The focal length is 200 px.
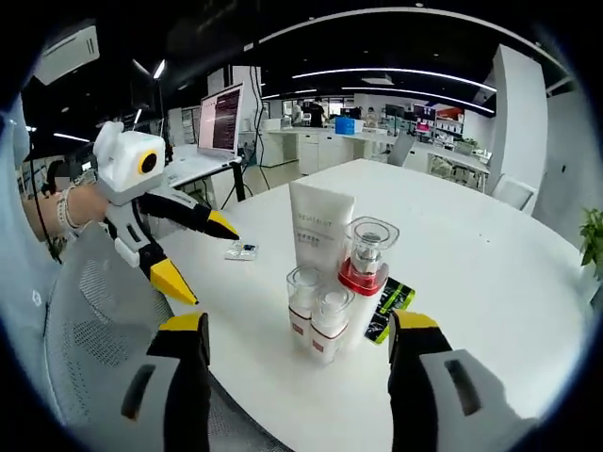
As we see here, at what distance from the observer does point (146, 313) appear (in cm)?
22.6

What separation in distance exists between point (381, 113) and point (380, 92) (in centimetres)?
70.0

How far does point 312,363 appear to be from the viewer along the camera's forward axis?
0.194 m

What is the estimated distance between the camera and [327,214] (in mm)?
155

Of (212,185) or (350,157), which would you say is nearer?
(212,185)

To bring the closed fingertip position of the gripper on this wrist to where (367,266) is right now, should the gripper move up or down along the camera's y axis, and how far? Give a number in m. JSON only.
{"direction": "up", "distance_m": 0.024}

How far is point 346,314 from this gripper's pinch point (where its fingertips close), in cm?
3.9

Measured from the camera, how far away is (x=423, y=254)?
13.72 inches

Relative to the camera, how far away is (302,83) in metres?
4.438

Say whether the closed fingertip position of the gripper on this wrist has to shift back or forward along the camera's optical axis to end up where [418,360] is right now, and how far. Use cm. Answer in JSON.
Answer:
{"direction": "back", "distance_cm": 7.5}

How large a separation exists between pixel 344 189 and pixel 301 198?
20.86 inches

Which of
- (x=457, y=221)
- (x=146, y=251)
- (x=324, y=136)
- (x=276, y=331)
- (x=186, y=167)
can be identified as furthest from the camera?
(x=324, y=136)

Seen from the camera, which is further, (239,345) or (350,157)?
(350,157)

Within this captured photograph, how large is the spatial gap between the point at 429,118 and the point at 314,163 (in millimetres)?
3280

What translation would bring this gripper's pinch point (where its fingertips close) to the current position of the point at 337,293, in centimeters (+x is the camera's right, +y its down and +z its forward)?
(1.8, -0.3, 1.8)

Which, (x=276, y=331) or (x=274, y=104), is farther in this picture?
(x=274, y=104)

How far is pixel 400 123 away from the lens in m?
4.325

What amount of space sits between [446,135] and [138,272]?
6.104m

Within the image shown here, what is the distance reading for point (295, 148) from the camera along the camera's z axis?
3.827 meters

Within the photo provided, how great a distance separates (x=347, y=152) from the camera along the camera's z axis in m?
2.621

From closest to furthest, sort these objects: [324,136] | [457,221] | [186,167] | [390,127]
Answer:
[457,221]
[186,167]
[324,136]
[390,127]

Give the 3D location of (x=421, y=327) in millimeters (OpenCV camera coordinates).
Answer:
(59, 49, 73)

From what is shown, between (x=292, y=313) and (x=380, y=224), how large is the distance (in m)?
0.114

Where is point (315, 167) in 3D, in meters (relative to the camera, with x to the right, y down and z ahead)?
(0.244, -0.903, 2.961)

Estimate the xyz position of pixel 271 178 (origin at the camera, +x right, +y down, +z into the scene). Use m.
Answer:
(-0.449, -0.774, 3.166)

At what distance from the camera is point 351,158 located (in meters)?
2.754

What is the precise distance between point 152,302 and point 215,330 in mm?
135
